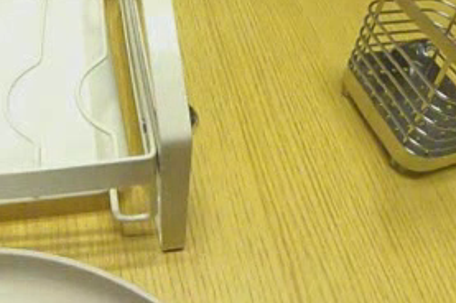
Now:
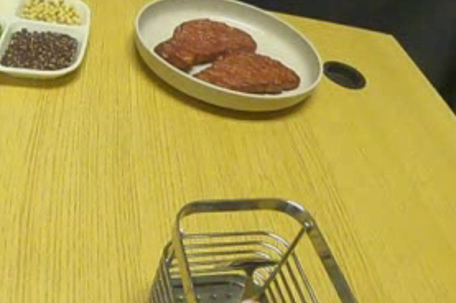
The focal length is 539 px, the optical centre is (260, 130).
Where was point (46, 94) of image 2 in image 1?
out of view
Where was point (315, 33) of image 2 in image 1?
out of view
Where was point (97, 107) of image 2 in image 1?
out of view
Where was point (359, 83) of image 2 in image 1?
out of view
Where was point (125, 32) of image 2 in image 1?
out of view
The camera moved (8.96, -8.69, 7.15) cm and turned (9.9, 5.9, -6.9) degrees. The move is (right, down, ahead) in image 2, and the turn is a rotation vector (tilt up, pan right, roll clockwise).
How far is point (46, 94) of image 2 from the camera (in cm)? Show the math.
Match in image 1: out of view, so can't triangulate
Estimated depth: about 44.7 cm
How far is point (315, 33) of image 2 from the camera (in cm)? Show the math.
Match in image 1: out of view, so can't triangulate
Estimated depth: about 73.7 cm
